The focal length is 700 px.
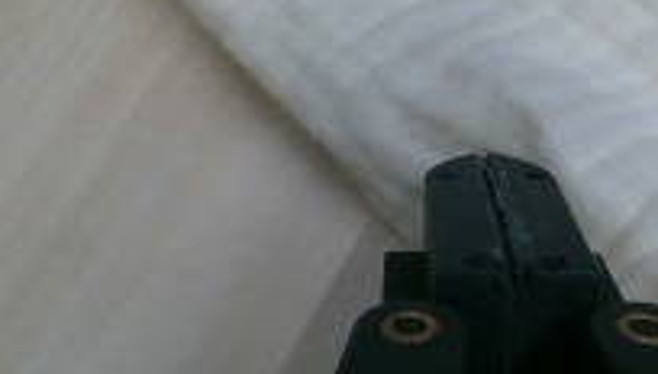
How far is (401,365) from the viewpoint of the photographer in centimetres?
6.6

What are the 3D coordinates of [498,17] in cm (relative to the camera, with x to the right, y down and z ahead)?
(2.8, -2.7, 11.1)

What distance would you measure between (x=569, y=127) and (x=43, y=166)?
0.297ft

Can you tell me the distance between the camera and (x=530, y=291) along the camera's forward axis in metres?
0.075

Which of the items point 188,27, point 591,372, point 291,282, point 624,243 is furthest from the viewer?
point 188,27

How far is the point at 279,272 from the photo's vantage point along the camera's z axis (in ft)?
0.386

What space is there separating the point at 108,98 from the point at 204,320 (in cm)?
4.6

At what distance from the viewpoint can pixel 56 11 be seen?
0.142m

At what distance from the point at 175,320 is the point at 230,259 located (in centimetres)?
1.3

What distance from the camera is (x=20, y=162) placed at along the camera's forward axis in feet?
0.431

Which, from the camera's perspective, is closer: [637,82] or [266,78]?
[637,82]

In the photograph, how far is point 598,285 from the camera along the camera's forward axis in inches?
2.87

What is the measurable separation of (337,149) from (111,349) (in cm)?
4.8

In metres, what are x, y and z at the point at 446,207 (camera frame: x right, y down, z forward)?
(0.015, 0.003, 0.087)

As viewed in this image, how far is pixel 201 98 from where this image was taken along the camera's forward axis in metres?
0.131

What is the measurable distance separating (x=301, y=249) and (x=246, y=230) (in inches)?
0.39

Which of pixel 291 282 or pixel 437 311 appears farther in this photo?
pixel 291 282

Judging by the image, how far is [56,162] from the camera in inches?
5.14

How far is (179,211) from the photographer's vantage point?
0.407 feet

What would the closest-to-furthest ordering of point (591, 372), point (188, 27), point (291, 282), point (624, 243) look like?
point (591, 372) < point (624, 243) < point (291, 282) < point (188, 27)

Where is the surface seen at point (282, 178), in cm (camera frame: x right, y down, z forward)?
(-0.8, -0.1, 12.4)

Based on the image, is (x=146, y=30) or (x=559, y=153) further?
(x=146, y=30)
